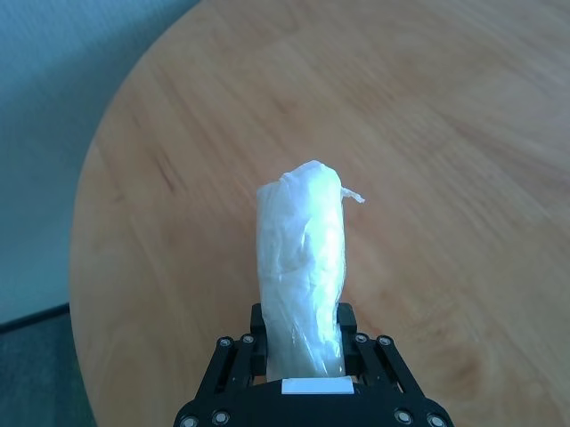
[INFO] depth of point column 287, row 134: 0.259 m.
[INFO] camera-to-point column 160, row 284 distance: 0.215 m.
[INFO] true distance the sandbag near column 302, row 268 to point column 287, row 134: 0.134 m.
